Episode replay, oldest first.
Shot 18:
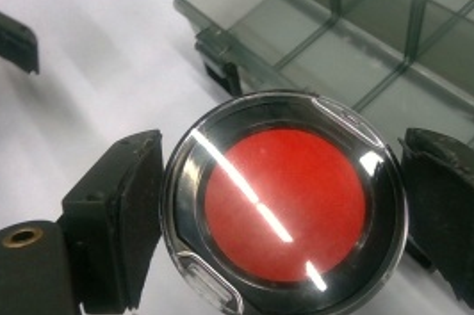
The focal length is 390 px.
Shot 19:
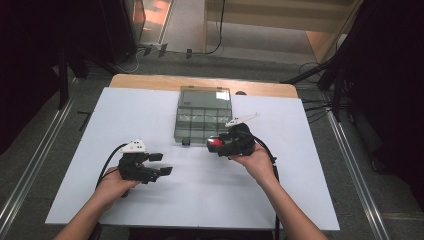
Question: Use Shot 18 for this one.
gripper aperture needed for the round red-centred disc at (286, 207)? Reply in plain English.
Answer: Edge to edge, the round red-centred disc at (286, 207) spans 35 millimeters.

